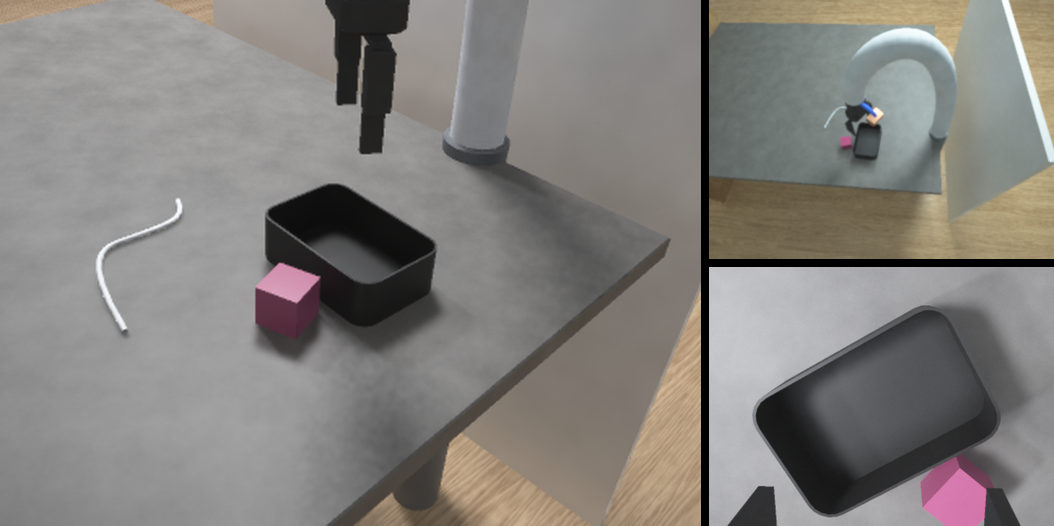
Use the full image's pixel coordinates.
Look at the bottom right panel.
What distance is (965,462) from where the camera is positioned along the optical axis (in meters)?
0.333

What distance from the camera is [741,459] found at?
360 mm

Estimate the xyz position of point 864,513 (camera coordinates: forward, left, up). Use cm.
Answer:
(36.6, 1.6, -11.0)

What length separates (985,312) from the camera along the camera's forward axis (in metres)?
0.315

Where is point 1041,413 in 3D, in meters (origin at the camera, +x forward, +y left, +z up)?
(0.333, -0.141, -0.015)

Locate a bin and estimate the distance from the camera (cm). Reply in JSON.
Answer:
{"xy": [878, 412], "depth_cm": 33.9}

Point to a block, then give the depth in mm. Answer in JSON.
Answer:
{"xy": [956, 495], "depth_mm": 308}

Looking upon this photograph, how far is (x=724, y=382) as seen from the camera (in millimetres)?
344

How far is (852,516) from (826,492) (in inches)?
1.83

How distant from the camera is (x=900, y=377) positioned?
33.0cm

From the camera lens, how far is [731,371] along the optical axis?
0.341m

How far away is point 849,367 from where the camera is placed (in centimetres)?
33.1

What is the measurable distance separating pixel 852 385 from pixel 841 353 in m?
0.061

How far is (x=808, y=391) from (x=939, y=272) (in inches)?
5.80

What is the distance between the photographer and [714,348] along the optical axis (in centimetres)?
33.7
